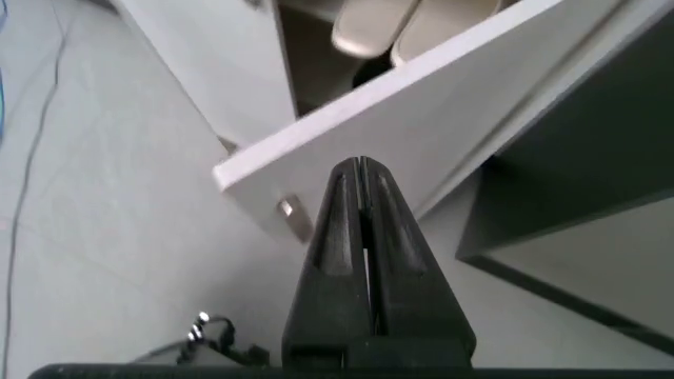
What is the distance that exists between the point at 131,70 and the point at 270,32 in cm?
98.5

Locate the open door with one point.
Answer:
(442,116)

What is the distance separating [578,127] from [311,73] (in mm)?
491

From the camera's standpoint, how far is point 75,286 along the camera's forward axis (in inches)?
40.51

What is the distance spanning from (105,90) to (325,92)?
0.888 metres

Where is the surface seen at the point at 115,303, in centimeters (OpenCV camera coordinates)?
(-64.0, 34.5, 101.1)

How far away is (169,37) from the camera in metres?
0.550

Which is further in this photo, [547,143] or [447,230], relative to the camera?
[447,230]

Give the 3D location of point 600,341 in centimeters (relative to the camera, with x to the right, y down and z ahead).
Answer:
(71.5, 41.9, 92.4)

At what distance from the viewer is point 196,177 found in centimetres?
107.7

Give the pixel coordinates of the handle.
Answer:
[295,215]

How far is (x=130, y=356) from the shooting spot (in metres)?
0.970

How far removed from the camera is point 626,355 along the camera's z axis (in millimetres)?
914

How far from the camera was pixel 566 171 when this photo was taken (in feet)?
1.746

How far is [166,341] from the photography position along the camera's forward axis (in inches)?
38.31

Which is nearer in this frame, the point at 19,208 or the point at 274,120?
the point at 274,120

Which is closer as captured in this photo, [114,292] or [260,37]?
[260,37]

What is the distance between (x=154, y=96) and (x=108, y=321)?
0.710 meters

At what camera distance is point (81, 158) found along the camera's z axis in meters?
1.112
